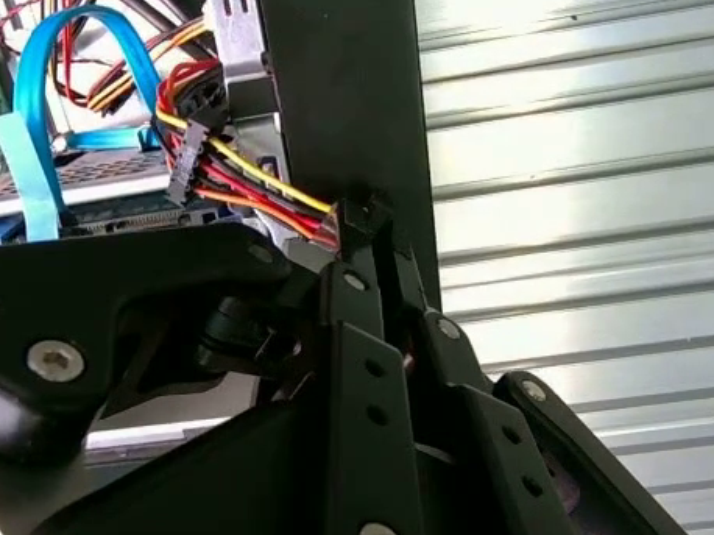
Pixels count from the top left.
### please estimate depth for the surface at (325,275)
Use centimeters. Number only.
12.3

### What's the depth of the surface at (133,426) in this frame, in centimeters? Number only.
20.0

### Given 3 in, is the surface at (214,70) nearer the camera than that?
no

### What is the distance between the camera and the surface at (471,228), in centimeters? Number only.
35.5

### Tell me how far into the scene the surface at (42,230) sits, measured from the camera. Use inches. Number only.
5.6

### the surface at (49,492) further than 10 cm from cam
no

